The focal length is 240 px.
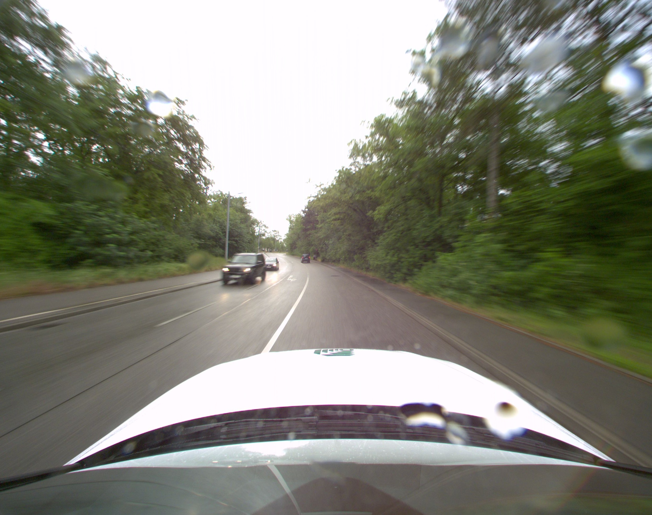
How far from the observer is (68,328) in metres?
5.43

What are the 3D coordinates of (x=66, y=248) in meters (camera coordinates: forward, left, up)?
(11.22, 12.15, 0.34)

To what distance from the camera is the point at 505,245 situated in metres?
7.84

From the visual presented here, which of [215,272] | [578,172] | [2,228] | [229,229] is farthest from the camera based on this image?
[229,229]

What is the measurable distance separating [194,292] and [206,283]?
395 centimetres

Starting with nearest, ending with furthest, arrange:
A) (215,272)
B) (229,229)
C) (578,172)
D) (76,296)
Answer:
1. (578,172)
2. (76,296)
3. (215,272)
4. (229,229)

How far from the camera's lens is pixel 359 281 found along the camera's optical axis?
48.9ft

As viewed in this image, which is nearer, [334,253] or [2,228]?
[2,228]

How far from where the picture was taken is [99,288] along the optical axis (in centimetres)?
1052

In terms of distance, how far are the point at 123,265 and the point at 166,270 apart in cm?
268

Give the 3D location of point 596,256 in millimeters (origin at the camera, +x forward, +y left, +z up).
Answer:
(5989, -6522, -3)

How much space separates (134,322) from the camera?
19.6 ft

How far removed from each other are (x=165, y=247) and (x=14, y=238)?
8956 mm

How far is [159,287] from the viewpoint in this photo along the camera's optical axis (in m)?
11.8

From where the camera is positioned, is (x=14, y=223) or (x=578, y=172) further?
(x=14, y=223)

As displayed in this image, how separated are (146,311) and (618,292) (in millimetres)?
11434

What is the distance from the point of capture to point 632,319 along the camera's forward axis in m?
4.48

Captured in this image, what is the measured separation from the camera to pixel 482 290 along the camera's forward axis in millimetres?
6943

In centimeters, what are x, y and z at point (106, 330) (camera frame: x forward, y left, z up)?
(534, 491, -160)

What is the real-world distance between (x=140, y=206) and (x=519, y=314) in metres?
23.6

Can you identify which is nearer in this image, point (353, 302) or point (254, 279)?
point (353, 302)

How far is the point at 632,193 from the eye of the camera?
5.84 m

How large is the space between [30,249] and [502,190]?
62.9ft
